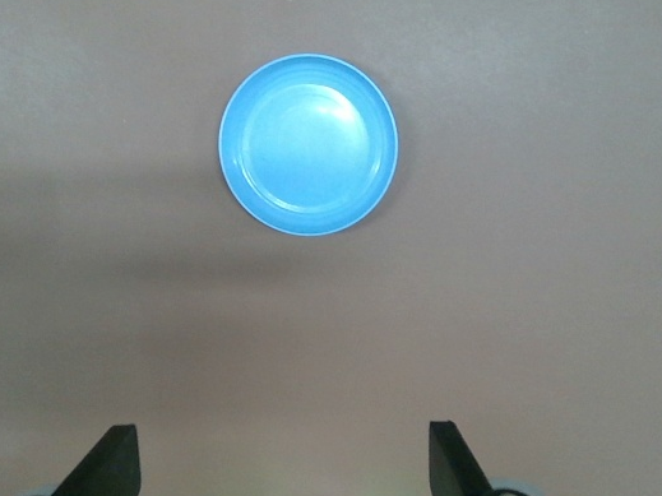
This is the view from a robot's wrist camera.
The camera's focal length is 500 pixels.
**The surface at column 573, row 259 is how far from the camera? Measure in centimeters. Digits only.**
57.5

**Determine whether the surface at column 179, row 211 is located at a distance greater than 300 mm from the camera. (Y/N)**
Y

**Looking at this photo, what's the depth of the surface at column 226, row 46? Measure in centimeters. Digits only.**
53.0

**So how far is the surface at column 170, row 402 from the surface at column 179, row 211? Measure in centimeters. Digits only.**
26.3

